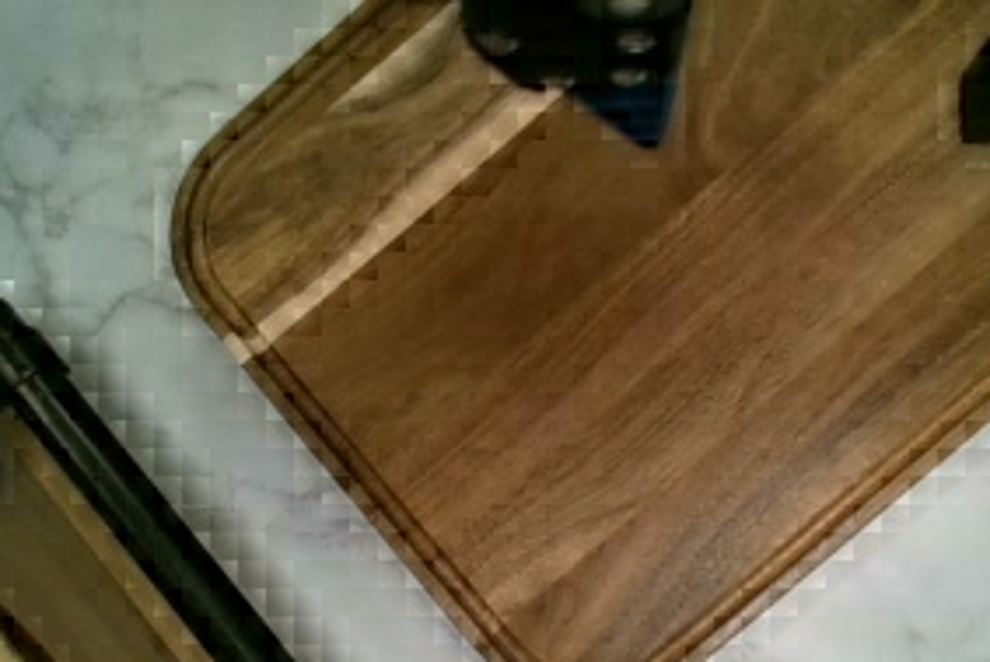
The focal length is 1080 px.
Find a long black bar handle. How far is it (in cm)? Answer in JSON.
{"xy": [162, 541], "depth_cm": 38.3}
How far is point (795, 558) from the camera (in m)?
0.441
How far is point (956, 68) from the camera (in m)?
0.460
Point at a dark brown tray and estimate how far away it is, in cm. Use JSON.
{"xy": [687, 383], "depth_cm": 45.3}
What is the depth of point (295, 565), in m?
0.472
